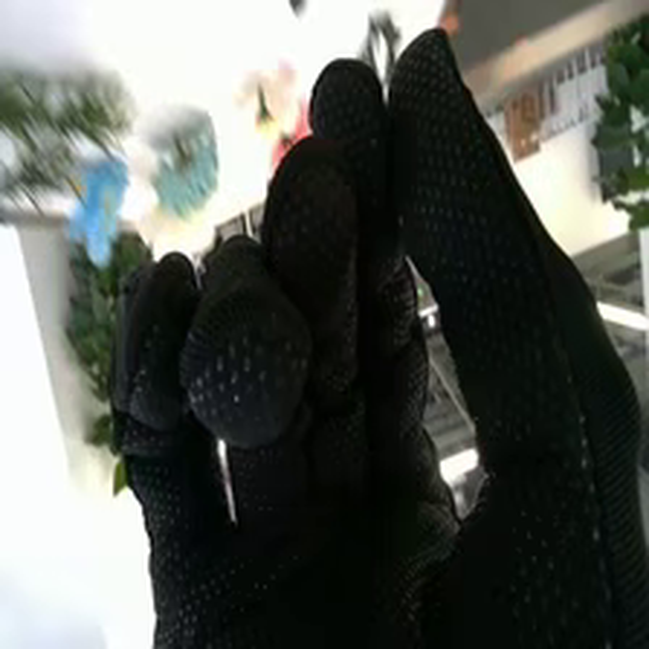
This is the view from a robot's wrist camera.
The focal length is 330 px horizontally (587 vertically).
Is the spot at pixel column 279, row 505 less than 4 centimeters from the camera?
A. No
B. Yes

A

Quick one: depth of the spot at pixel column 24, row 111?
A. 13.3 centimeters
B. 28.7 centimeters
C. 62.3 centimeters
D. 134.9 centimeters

A

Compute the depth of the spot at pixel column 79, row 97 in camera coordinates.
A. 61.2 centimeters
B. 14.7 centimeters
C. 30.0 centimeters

B

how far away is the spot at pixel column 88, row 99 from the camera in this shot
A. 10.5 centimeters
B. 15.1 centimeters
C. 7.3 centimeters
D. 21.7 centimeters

B

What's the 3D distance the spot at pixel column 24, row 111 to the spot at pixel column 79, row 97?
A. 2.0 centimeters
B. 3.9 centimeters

A

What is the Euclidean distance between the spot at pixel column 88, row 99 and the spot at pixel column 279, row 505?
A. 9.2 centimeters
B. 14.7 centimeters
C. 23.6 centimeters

B

